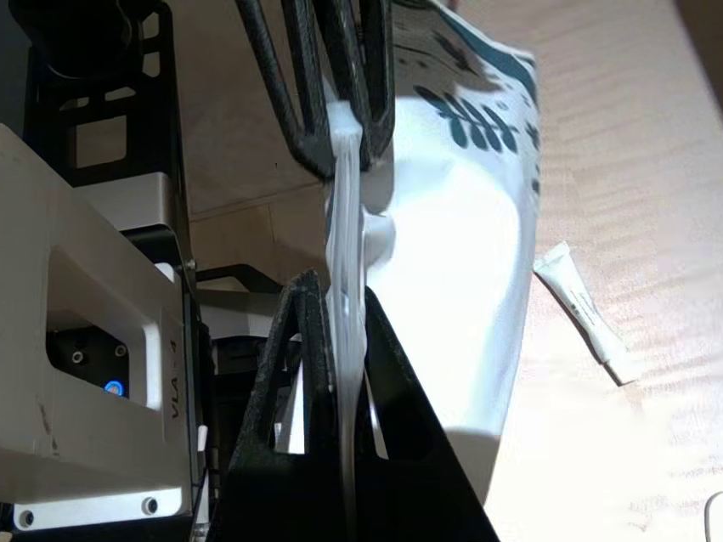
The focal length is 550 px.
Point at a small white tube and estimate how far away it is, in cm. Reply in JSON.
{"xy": [554, 266], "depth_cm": 27.5}
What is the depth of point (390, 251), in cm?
13.4
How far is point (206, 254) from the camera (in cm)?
123.1
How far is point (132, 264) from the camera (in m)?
0.365
